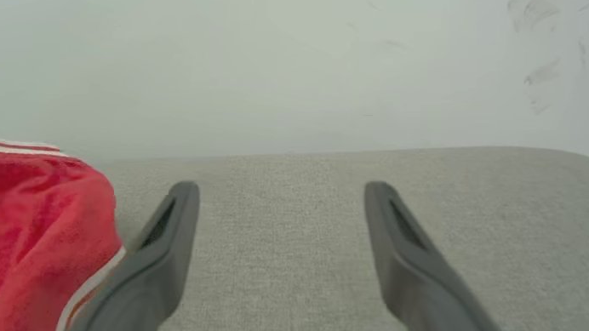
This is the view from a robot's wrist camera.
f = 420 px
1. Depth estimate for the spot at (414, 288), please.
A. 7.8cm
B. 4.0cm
A
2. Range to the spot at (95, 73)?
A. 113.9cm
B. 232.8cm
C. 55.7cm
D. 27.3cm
C
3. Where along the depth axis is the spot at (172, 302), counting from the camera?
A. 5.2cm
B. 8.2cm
B
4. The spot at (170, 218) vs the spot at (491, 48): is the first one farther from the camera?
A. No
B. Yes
A
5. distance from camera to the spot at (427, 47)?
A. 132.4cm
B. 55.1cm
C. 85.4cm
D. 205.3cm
B
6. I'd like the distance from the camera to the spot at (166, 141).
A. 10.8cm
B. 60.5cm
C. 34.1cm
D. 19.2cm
B
